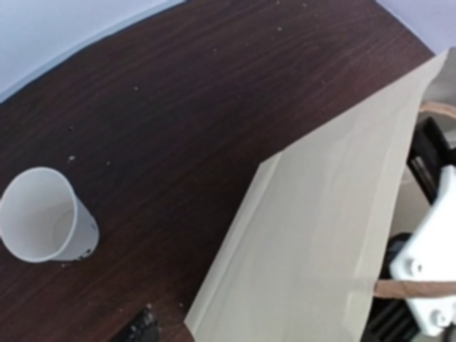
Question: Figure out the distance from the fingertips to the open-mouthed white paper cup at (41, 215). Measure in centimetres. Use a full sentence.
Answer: The straight-line distance between the gripper tips and the open-mouthed white paper cup at (41, 215) is 29.5 centimetres.

